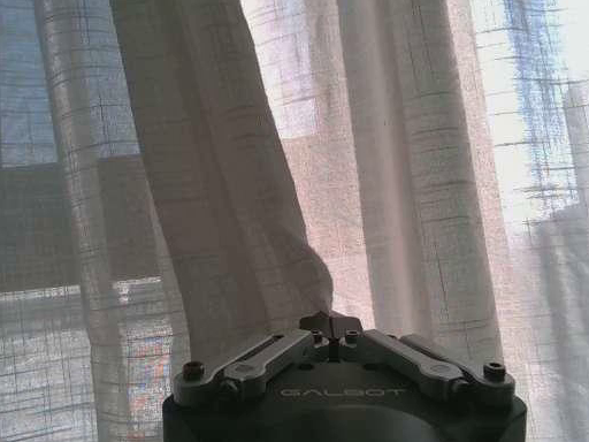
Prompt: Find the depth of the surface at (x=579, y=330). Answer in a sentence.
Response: Judging by eye, the surface at (x=579, y=330) is 29 centimeters from the camera.

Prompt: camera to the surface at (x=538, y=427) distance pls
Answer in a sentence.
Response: The surface at (x=538, y=427) appears at a camera distance of 29 centimeters.

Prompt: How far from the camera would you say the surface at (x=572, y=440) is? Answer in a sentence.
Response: Looking through the camera, the surface at (x=572, y=440) is about 29 centimeters away.

